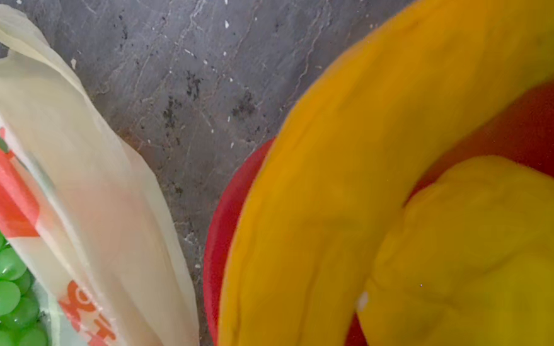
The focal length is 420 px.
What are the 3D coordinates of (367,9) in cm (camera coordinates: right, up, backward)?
(3.6, 6.2, -17.1)

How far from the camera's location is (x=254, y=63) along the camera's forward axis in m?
0.20

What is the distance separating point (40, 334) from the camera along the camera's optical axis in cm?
26.5

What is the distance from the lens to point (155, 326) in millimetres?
163

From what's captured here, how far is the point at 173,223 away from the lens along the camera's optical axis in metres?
0.21

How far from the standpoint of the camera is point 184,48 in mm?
216

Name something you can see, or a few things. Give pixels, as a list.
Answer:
- banana [352, 154]

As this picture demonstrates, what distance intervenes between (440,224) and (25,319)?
0.26m

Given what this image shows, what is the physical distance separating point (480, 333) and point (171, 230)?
5.60 inches

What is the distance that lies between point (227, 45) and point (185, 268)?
0.332 ft

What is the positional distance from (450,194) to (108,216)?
4.98 inches

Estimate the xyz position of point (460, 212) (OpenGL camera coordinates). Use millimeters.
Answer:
(45, -9, -105)

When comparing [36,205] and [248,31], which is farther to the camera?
[248,31]

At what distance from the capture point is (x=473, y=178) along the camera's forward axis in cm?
10.9

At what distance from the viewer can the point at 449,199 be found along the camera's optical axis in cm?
10.8

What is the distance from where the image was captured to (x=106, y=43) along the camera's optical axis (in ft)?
0.80
